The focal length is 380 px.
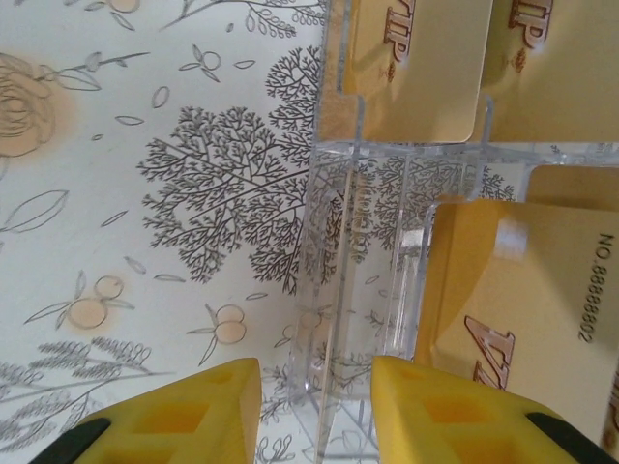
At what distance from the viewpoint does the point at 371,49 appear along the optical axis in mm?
115

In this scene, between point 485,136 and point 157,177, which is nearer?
point 485,136

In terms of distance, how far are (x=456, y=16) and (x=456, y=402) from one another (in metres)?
0.091

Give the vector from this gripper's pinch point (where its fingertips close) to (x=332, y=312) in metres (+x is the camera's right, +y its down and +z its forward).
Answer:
(0.006, -0.004, 0.052)

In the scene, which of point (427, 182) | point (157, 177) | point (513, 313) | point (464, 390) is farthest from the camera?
point (427, 182)

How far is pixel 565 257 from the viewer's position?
0.089 meters

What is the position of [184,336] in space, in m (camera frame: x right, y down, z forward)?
(-0.046, 0.038, 0.134)

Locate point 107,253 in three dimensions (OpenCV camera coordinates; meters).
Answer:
(-0.068, 0.007, 0.124)

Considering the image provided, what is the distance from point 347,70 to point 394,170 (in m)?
0.041

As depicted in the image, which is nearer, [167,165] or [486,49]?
[486,49]

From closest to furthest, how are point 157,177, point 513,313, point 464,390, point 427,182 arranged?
point 464,390
point 513,313
point 157,177
point 427,182

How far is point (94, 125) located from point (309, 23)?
0.078 meters

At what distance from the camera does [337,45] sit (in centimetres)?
12.7

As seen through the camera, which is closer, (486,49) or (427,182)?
(486,49)

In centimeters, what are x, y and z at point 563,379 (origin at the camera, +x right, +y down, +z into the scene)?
(5.9, 3.5, 8.8)

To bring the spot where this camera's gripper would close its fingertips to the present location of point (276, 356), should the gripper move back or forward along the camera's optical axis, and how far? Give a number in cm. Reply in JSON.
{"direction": "forward", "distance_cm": 5.0}

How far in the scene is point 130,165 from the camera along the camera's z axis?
0.122 meters

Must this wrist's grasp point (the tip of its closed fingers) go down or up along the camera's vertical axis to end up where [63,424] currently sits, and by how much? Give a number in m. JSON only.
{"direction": "down", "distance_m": 0.031}

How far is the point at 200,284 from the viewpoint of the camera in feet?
0.436

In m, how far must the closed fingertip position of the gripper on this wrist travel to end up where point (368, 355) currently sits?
0.064

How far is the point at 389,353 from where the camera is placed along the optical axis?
0.154m

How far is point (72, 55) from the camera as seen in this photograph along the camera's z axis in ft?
0.373

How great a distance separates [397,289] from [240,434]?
95mm

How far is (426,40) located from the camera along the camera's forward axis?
0.101 m

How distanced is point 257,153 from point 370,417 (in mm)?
115

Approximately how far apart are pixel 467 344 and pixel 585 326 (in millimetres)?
33

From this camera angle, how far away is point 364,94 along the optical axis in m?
0.118
